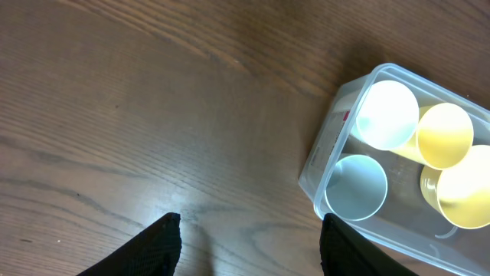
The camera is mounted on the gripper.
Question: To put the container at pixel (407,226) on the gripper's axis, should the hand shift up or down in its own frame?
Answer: Move the gripper down.

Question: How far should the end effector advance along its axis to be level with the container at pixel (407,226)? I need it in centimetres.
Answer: Estimated 22.2 cm.

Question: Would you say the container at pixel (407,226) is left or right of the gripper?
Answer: The container at pixel (407,226)? right.

